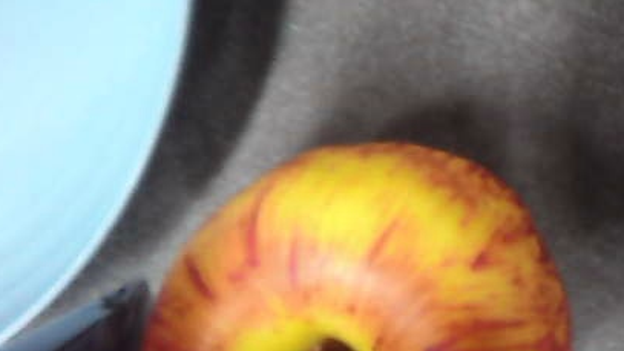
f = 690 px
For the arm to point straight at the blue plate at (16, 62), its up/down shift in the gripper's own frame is 3.6 cm up.
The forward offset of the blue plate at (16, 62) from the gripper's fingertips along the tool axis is 4.8 cm.
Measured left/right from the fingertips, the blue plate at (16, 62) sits 9.0 cm left.
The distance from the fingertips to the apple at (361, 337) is 3.8 cm.
